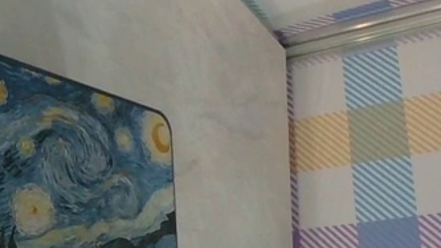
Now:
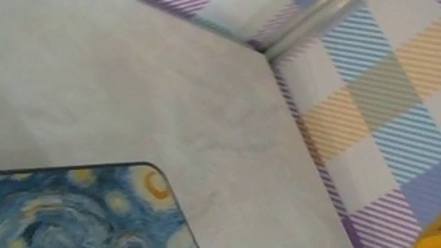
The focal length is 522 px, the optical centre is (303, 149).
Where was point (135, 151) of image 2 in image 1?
[143, 92]
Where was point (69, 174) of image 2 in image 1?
[93, 96]
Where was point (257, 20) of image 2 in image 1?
[293, 16]
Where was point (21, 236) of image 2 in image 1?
[33, 138]
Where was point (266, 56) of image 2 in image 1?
[286, 52]
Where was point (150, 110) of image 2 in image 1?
[169, 59]
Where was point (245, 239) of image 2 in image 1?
[205, 215]
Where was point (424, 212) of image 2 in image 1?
out of view
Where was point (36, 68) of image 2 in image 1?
out of view
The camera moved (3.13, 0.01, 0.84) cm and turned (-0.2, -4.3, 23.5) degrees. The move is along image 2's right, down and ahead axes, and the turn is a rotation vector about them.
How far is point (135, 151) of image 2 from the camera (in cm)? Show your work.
Match in image 1: (143, 92)
Lens distortion: small
With the camera's turn undone = (143, 92) rotated by (0.2, 4.3, -23.5) degrees = (174, 151)
Shift in x = 174 − 135 = 39 px
Pixels from centre = 174 − 303 = -129 px
Depth = (focal length × move right − pixels from centre × move ahead) ÷ shift = (522 × 3.13 − (-129) × 0.84) ÷ 39 = (1633.86 − (-108.36)) ÷ 39 = 1742.22 ÷ 39 = 44.7 cm
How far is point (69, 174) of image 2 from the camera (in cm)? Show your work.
Match in image 1: (93, 96)
Lens distortion: small
With the camera's turn undone = (93, 96) rotated by (0.2, 4.3, -23.5) degrees = (132, 174)
Shift in x = 132 − 69 = 63 px
Pixels from centre = 132 − 303 = -171 px
Depth = (focal length × move right − pixels from centre × move ahead) ÷ shift = (522 × 3.13 − (-171) × 0.84) ÷ 63 = (1633.86 − (-143.64)) ÷ 63 = 1777.5 ÷ 63 = 28.2 cm
